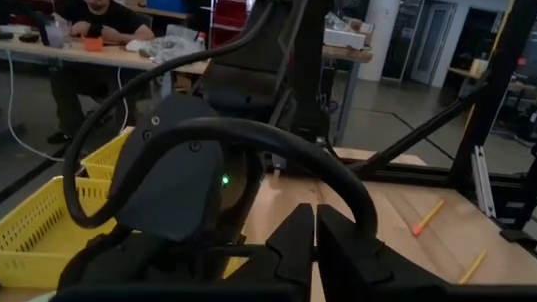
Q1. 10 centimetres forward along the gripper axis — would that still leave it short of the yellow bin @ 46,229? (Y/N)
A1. Y

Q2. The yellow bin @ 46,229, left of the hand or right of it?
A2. I'm going with left.

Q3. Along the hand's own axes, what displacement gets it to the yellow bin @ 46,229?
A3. Move the gripper 31.3 centimetres left, 15.4 centimetres down and 24.8 centimetres forward.

